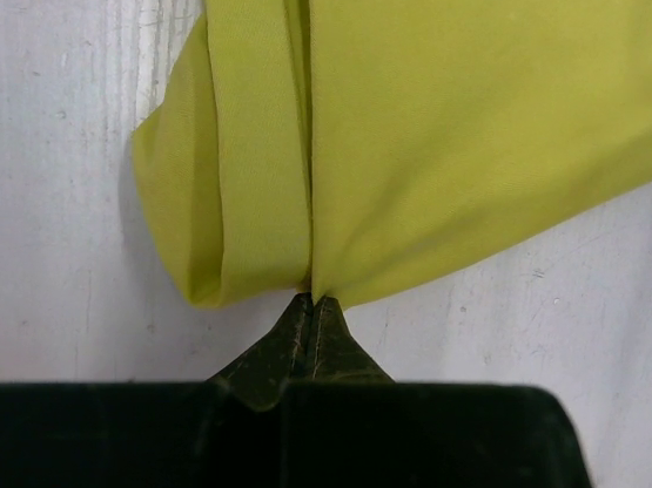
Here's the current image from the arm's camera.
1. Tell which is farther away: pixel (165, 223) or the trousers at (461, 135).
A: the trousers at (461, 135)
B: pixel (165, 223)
A
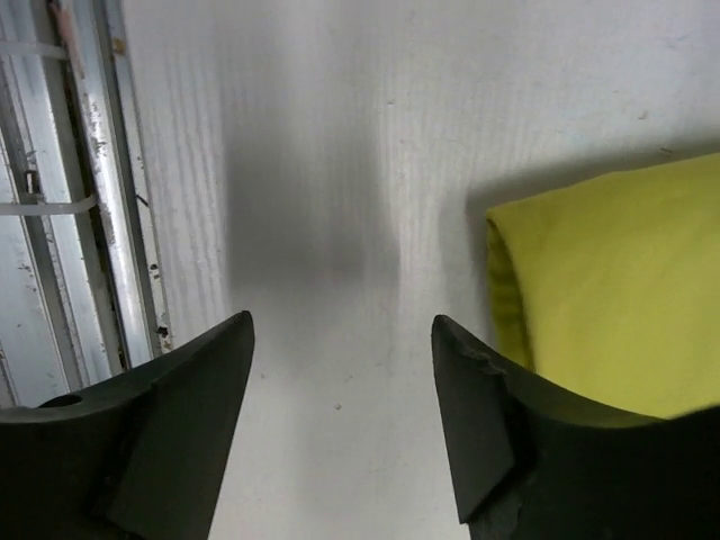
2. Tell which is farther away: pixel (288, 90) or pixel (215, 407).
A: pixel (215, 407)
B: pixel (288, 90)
B
